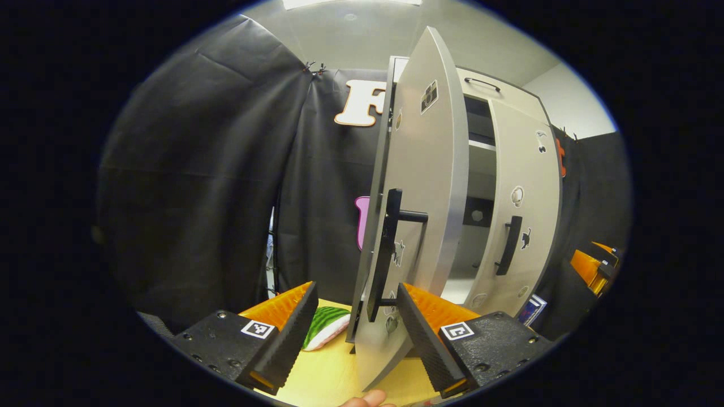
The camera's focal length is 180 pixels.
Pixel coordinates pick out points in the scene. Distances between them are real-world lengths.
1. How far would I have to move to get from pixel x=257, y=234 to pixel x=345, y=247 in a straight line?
About 36.1 cm.
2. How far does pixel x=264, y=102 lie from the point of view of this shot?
About 52.1 cm.
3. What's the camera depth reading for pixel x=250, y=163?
About 55.0 cm.
